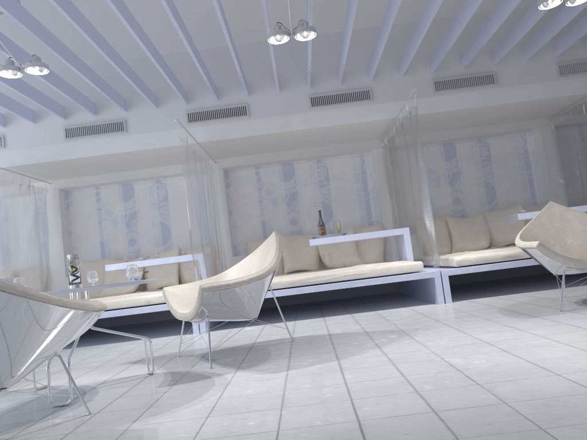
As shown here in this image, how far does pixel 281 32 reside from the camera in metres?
3.82

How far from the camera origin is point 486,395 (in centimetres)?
172

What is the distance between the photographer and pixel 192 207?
16.2 ft

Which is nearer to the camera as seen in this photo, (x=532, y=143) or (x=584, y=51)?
(x=584, y=51)

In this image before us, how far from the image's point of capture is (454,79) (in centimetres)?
572

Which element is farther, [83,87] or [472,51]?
[83,87]

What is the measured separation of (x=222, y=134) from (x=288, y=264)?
1795mm

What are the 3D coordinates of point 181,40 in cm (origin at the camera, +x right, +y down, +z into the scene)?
(-122, -196, 554)

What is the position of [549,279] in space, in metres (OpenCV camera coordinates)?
(2.83, 0.66, 5.63)

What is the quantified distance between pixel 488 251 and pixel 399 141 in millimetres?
1554

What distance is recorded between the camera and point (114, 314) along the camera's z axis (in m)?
4.57

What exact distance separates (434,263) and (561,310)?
1313 mm

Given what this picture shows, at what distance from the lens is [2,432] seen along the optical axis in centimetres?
203

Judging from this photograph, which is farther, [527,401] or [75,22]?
[75,22]

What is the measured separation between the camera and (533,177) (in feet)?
22.4

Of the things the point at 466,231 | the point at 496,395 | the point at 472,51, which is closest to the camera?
the point at 496,395

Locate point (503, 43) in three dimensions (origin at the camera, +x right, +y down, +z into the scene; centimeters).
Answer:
(222, -187, 538)

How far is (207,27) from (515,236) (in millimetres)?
4407

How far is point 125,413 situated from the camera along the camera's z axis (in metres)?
2.08

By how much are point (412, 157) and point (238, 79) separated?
2.16 metres

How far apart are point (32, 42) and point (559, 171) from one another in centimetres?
639

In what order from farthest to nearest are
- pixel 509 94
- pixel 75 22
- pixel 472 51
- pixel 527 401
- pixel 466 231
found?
pixel 466 231, pixel 509 94, pixel 472 51, pixel 75 22, pixel 527 401

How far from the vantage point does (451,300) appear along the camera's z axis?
4.51 m
